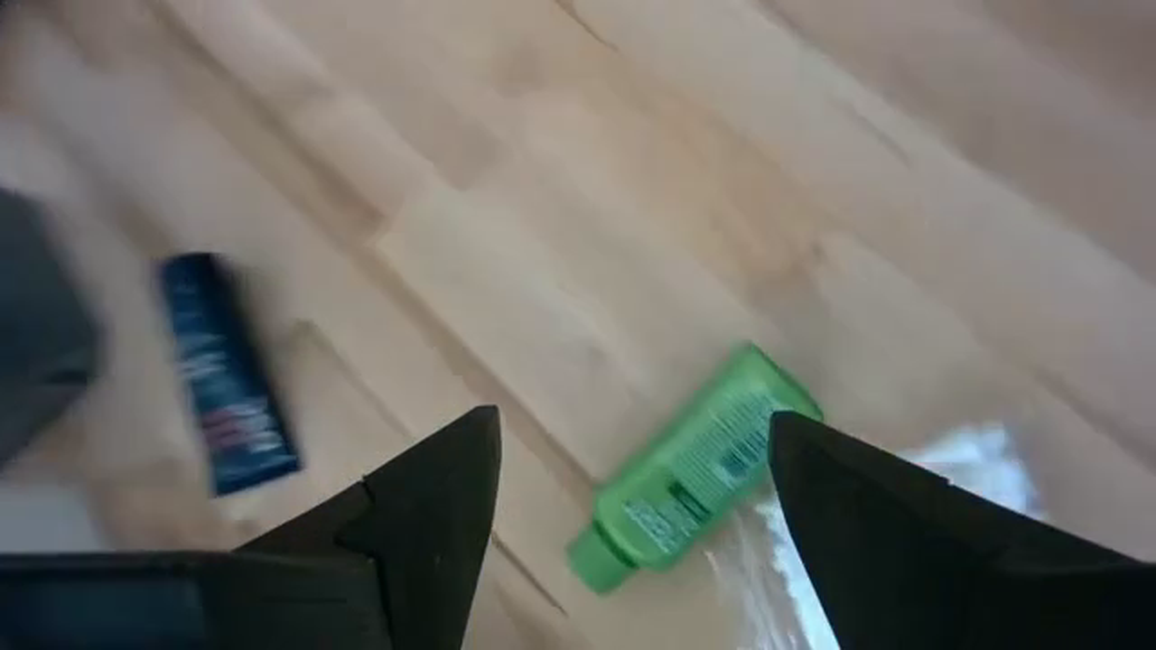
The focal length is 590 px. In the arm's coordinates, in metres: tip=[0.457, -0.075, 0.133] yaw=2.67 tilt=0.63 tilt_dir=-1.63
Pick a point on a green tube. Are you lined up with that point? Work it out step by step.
Green tube: pixel (694, 472)
Going straight down, the gripper lands at: (691, 445)
Error right in the picture ≈ 0.001 m
Error up in the picture ≈ -0.008 m
Picture right, in the arm's axes = (cos(yaw), sin(yaw)) = (cos(2.67), sin(2.67)) = (-0.891, 0.454)
Picture up, in the arm's axes = (-sin(yaw), cos(yaw)) = (-0.454, -0.891)
Move = error right × picture right + error up × picture up = 0.001 × (-0.891, 0.454) + (-0.008) × (-0.454, -0.891) = (0.003, 0.008) m
New position = tip + move = (0.457, -0.075) + (0.003, 0.008) = (0.460, -0.067) m
Distance to move = √(0.003² + 0.008²) = 0.009 m
Lined up (within 0.02 m)? 0.009 < 0.02, so yes
